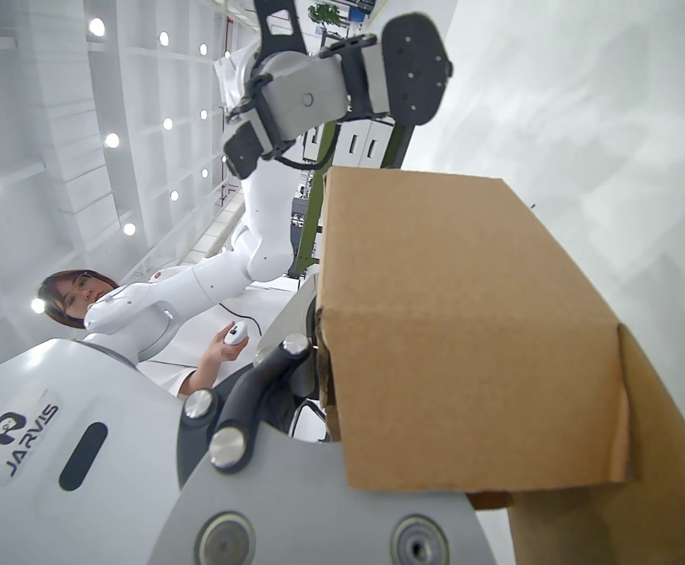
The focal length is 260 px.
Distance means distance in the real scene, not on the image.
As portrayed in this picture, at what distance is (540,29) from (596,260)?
243 mm

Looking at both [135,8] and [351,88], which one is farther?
[135,8]

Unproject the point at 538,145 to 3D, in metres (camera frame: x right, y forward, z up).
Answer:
(0.184, 0.223, 0.114)

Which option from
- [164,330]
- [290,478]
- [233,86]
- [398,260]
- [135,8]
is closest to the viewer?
[290,478]

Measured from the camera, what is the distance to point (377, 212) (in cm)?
9.3

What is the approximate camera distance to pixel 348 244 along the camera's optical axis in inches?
3.09

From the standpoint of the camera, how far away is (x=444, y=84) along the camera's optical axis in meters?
0.138

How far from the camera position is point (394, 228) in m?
0.086

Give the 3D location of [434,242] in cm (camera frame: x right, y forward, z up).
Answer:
(3.1, 8.1, 0.9)

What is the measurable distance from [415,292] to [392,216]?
0.036 meters

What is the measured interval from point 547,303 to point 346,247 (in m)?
0.056

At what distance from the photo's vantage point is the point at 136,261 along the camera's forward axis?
4.847 meters

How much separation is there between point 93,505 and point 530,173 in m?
0.546

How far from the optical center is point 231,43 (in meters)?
5.490

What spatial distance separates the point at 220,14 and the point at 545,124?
7.568m

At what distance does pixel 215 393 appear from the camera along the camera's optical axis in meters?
0.070

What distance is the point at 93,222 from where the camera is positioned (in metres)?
3.803

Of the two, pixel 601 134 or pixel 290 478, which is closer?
pixel 290 478

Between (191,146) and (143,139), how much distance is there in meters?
1.289

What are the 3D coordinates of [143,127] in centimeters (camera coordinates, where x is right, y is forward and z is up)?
(-334.4, 407.5, 240.0)

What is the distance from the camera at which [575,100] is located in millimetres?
190

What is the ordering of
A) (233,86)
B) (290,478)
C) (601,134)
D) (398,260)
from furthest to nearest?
1. (233,86)
2. (601,134)
3. (398,260)
4. (290,478)

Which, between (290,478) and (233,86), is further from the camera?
(233,86)
